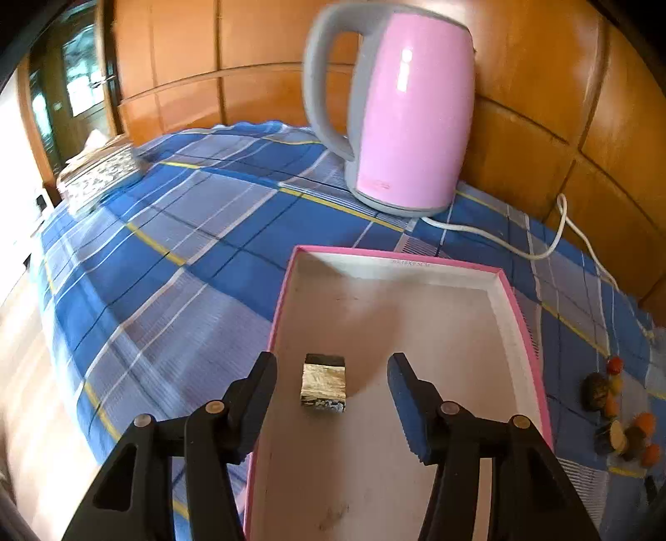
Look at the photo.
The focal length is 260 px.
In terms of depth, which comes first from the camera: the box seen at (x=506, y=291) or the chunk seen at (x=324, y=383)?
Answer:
chunk
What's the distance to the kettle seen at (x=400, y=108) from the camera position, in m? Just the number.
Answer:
0.190
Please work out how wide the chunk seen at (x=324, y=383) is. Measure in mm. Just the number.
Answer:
24
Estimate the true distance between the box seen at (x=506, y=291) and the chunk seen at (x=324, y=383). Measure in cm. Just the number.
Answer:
17.1
